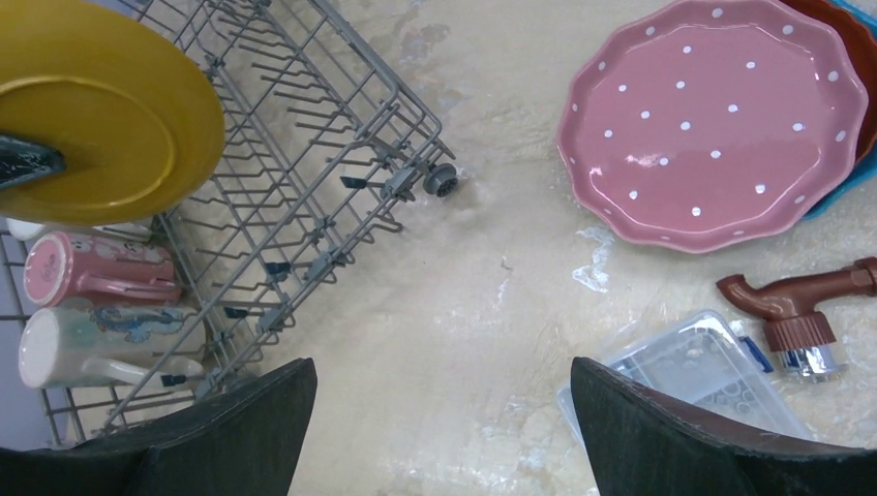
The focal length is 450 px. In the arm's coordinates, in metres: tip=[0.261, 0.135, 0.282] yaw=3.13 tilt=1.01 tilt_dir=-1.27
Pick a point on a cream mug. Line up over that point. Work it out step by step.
Cream mug: at (89, 346)
Where the gripper would land: (576, 353)
Offset right in the image ≈ -0.420 m
Offset up in the image ≈ 0.007 m
Image right, in the arm's axes = (cos(yaw), sin(yaw)) = (cos(3.13), sin(3.13)) = (-1.000, 0.012)
Image up, in the arm's axes = (-sin(yaw), cos(yaw)) = (-0.012, -1.000)
Move = offset right × image right + offset up × image up = -0.420 × (-1.000, 0.012) + 0.007 × (-0.012, -1.000) = (0.420, -0.012) m
New position = tip + move = (0.261, 0.135) + (0.420, -0.012) = (0.681, 0.123) m
Length of the move = √(0.420² + (-0.012)²) = 0.420 m
Lined up already (within 0.02 m)? 0.420 ≥ 0.02, so no
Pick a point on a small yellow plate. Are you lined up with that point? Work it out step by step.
Small yellow plate: at (108, 97)
Where the gripper would land: (576, 353)
Offset right in the image ≈ -0.177 m
Offset up in the image ≈ 0.131 m
Image right, in the arm's axes = (cos(yaw), sin(yaw)) = (cos(3.13), sin(3.13)) = (-1.000, 0.012)
Image up, in the arm's axes = (-sin(yaw), cos(yaw)) = (-0.012, -1.000)
Move = offset right × image right + offset up × image up = -0.177 × (-1.000, 0.012) + 0.131 × (-0.012, -1.000) = (0.175, -0.133) m
New position = tip + move = (0.261, 0.135) + (0.175, -0.133) = (0.436, 0.002) m
Length of the move = √(0.175² + (-0.133)²) = 0.220 m
Lined up (within 0.02 m)? 0.220 ≥ 0.02, so no
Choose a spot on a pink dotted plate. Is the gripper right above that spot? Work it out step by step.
Pink dotted plate: at (717, 103)
Where the gripper would land: (576, 353)
Offset right in the image ≈ 0.123 m
Offset up in the image ≈ 0.183 m
Image right, in the arm's axes = (cos(yaw), sin(yaw)) = (cos(3.13), sin(3.13)) = (-1.000, 0.012)
Image up, in the arm's axes = (-sin(yaw), cos(yaw)) = (-0.012, -1.000)
Move = offset right × image right + offset up × image up = 0.123 × (-1.000, 0.012) + 0.183 × (-0.012, -1.000) = (-0.125, -0.182) m
New position = tip + move = (0.261, 0.135) + (-0.125, -0.182) = (0.136, -0.047) m
Length of the move = √((-0.125)² + (-0.182)²) = 0.221 m
Lined up (within 0.02 m)? 0.221 ≥ 0.02, so no
